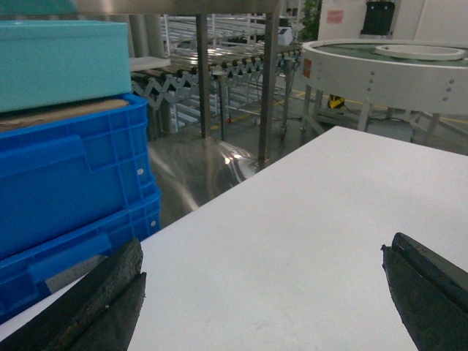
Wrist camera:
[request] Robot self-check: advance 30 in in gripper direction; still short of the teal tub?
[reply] nope
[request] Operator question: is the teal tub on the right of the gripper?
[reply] nope
